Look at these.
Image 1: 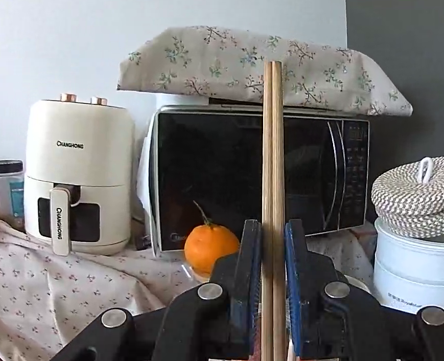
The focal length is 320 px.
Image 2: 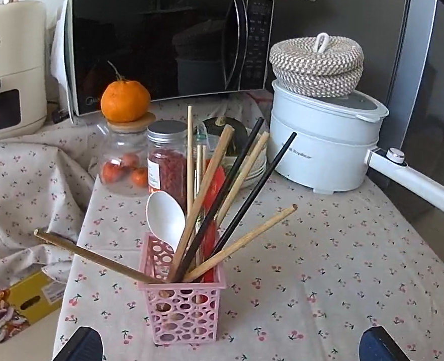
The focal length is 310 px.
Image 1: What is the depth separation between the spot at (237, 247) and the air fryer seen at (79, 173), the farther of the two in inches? 3.0
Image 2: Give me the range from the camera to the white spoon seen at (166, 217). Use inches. 11.5
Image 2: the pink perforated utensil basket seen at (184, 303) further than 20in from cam no
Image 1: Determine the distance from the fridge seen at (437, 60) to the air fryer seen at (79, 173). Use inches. 32.7
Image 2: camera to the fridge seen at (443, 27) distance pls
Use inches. 20.8
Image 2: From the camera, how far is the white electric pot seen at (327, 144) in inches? 20.6
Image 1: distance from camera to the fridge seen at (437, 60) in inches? 23.1
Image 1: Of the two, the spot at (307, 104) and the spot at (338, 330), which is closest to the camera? spot at (338, 330)
